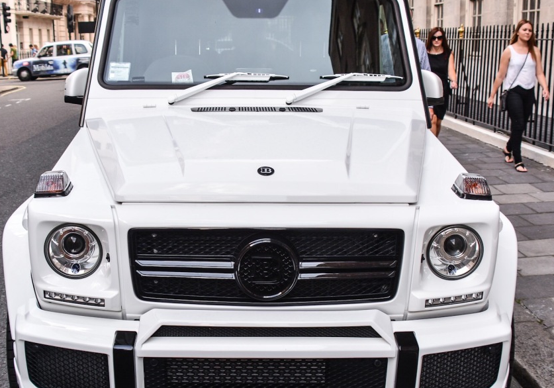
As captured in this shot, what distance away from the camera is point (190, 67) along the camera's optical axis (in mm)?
3825

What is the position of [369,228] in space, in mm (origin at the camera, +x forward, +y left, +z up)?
(2554, -322, -119)

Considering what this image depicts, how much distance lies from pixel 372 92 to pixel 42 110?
1724 cm

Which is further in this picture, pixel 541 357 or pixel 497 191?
pixel 497 191

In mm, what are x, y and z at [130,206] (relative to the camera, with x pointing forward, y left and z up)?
(2592, 519, -44)

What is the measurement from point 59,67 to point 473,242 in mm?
36761

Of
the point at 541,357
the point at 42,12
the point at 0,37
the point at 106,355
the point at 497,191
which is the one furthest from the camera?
the point at 42,12

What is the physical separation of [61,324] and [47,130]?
12.9 meters

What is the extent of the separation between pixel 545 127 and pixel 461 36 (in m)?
4.55

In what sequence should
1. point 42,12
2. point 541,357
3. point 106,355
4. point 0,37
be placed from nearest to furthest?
1. point 106,355
2. point 541,357
3. point 0,37
4. point 42,12

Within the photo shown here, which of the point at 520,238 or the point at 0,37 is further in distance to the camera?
the point at 0,37

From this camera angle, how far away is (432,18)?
2227cm

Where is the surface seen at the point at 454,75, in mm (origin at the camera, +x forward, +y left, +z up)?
(10744, -2580, 1726)

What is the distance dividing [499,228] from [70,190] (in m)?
1.62

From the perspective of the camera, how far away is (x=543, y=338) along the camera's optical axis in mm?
4041

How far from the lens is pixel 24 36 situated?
49807 mm

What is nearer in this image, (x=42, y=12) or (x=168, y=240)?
(x=168, y=240)

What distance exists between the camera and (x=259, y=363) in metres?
2.51

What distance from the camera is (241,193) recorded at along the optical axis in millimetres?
2608

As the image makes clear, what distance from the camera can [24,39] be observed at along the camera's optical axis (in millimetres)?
49802

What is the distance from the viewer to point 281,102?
3623 millimetres

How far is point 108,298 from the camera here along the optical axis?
258 centimetres

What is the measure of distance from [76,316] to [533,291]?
3.28 meters
